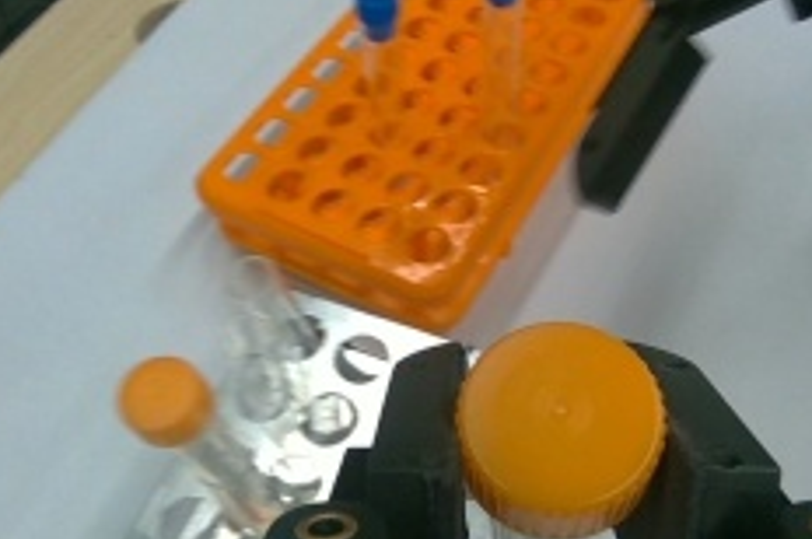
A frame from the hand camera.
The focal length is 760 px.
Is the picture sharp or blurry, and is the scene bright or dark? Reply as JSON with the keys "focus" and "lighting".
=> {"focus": "blurry", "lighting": "bright"}
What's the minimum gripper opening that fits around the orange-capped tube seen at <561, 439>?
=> 22 millimetres
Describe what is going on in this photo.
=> A black gripper holds something with a round orange cap above a white surface. Nearby are a metal rack with clear tubes, one of them with an orange cap, and an orange plastic rack holding tubes with blue tops. Another dark object reaches in beside the orange rack.
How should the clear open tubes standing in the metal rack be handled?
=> Grip them gently and lift them straight up so they don't crack or catch on the rack.
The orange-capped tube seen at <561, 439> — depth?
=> 82 millimetres
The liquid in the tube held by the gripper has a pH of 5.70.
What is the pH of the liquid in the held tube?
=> The liquid in the held tube has a pH of 5.70.
